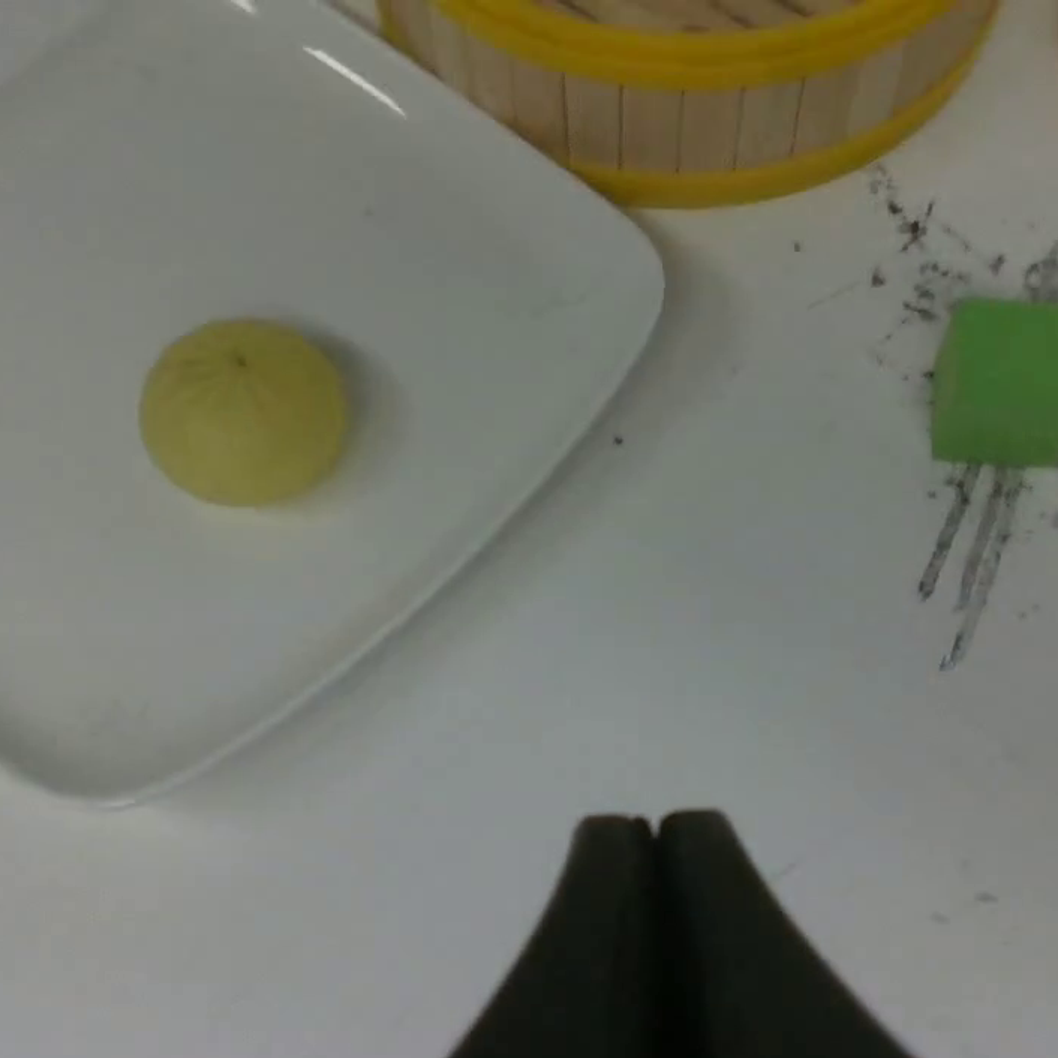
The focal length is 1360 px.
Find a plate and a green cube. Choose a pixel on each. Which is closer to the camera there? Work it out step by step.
Plate: pixel (224, 167), depth ≈ 45.0 cm
Green cube: pixel (1009, 372), depth ≈ 37.3 cm
Depths: 37.3 < 45.0
Closer to the camera: green cube
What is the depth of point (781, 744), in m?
0.364
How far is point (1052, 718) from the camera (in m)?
0.365
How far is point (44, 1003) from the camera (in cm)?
33.8
